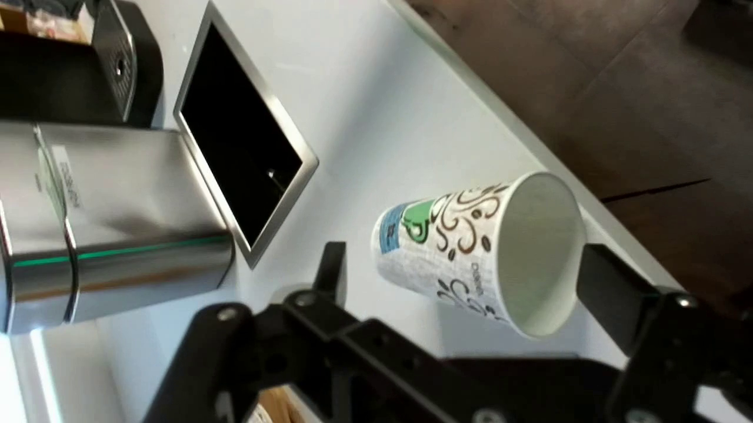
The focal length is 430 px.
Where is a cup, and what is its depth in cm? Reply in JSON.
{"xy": [479, 247], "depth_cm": 20.7}
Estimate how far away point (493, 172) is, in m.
0.292
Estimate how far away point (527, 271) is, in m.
0.236
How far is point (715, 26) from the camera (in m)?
0.860
